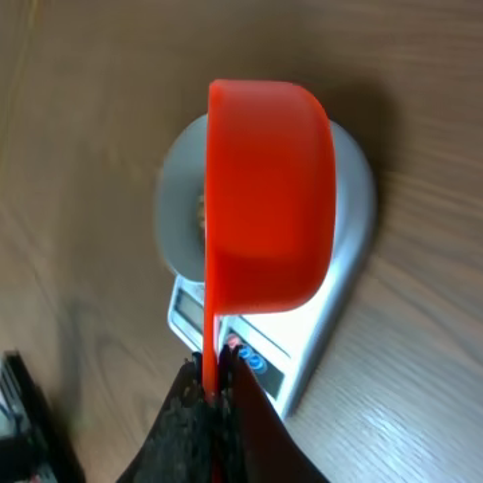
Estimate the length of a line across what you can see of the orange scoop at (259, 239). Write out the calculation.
Real size ≈ 2.7 cm
Opposite edges: (205, 239), (331, 241)
Apparent size = √((331 − 205)² + (241 − 239)²) = 126 px
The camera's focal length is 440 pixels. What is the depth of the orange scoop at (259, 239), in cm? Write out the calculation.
Depth = focal length × real size / apparent size = 440 × 2.7 / 126 = 9.4 cm
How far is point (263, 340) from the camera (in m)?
0.328
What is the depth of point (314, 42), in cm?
34.7
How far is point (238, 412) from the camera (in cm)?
7.2
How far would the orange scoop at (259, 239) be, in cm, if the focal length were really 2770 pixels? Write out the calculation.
Depth = focal length × real size / apparent size = 2770 × 2.7 / 126 = 59.4 cm
